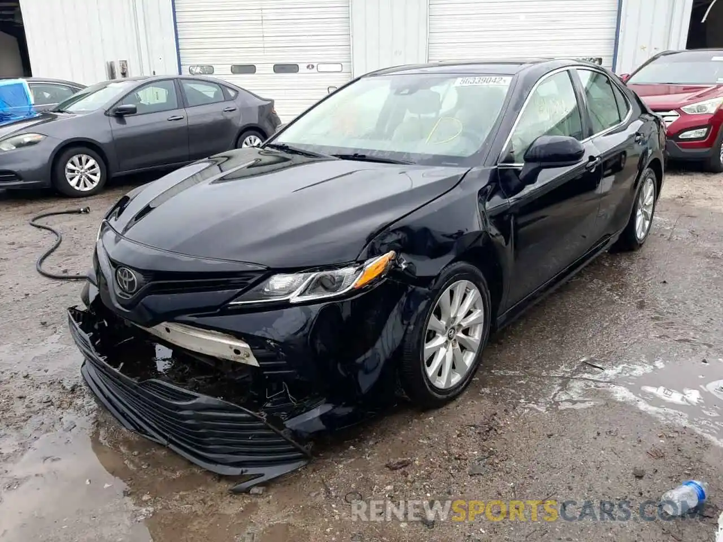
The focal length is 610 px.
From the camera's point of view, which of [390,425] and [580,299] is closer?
[390,425]

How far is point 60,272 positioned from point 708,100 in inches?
307

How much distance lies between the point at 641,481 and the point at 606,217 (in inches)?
84.7

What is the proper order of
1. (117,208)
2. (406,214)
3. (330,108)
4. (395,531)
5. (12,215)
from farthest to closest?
(12,215) > (330,108) > (117,208) > (406,214) > (395,531)

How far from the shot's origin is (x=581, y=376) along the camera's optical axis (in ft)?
10.5

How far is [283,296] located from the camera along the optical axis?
2.24m

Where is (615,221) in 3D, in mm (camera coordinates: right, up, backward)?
(1791, 349, -4324)

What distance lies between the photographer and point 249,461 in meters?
2.30

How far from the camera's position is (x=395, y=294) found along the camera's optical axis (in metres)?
2.43

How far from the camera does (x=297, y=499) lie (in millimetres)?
2311

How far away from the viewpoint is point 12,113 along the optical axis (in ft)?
27.6

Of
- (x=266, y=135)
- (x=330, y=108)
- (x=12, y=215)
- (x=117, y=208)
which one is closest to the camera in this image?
(x=117, y=208)

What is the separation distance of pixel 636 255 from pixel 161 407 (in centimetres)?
412

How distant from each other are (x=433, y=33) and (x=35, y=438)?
1296 centimetres

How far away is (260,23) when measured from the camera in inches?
549

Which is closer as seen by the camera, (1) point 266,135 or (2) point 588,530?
(2) point 588,530

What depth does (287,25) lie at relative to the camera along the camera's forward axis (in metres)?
13.9

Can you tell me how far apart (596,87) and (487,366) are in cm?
224

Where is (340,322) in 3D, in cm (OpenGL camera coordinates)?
(-8, -19, -229)

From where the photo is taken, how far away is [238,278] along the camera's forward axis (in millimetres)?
2258

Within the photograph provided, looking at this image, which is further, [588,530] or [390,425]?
[390,425]

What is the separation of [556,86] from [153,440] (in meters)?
2.95

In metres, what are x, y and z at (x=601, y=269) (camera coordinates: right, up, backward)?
(1.87, 0.02, -4.77)
